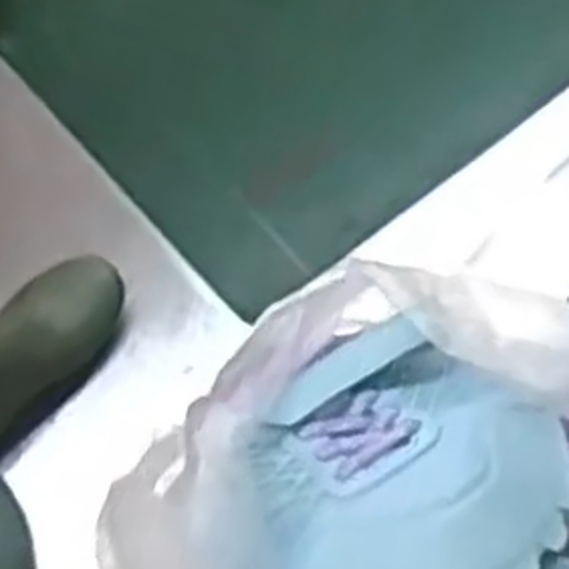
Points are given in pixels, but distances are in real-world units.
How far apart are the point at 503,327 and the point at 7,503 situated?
28.8 cm

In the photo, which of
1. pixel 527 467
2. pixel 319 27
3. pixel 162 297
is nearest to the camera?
pixel 527 467

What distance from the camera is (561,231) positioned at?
75.1cm

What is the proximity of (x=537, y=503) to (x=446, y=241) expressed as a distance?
31.1 centimetres

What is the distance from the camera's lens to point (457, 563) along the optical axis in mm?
433

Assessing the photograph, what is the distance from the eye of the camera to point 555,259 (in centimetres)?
74.7

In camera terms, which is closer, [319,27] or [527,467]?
[527,467]

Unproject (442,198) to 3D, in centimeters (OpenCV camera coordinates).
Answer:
(9.4, -5.1, 75.3)

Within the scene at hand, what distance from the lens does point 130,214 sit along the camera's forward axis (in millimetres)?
742

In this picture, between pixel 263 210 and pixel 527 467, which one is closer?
pixel 527 467

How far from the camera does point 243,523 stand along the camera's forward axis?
47.1 centimetres

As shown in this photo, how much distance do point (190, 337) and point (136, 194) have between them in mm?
115

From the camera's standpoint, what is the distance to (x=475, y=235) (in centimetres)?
74.7

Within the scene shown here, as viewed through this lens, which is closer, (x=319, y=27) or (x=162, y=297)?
(x=162, y=297)

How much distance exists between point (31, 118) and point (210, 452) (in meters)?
0.357

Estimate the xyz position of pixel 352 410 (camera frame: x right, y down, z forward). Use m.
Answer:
(0.026, 0.048, 0.501)

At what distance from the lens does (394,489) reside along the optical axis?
0.470 m

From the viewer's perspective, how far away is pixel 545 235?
2.462ft

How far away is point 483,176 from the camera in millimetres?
759

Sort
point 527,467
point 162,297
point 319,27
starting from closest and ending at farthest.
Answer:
point 527,467
point 162,297
point 319,27

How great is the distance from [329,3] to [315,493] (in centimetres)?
50.5

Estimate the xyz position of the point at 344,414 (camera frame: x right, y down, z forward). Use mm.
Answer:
(23, 50, 500)

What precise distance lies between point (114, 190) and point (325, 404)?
0.290m
